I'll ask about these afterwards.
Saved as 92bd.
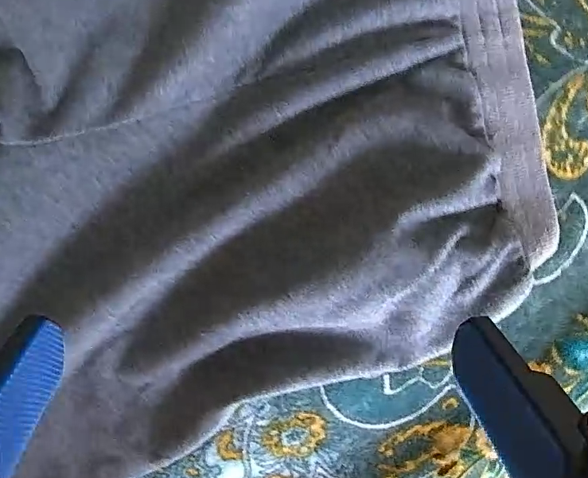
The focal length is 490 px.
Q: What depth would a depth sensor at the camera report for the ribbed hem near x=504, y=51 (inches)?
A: 8.7 inches
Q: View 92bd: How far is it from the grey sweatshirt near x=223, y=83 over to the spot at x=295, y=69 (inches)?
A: 1.4 inches
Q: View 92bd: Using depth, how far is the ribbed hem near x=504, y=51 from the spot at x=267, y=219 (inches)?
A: 5.8 inches
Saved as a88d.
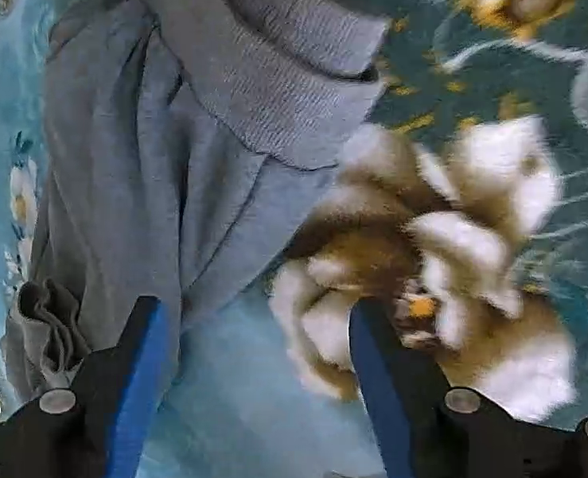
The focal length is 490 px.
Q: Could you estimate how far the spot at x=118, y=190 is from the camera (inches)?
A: 8.8 inches
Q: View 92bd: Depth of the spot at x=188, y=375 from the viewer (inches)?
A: 9.8 inches
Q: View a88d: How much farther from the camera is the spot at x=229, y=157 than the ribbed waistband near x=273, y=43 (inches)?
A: 1.3 inches
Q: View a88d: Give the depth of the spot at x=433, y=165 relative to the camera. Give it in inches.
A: 7.3 inches
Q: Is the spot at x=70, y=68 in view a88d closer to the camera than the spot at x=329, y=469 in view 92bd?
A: yes
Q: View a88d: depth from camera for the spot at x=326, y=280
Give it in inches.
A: 9.1 inches
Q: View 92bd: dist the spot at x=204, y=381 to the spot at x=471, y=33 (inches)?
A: 8.8 inches
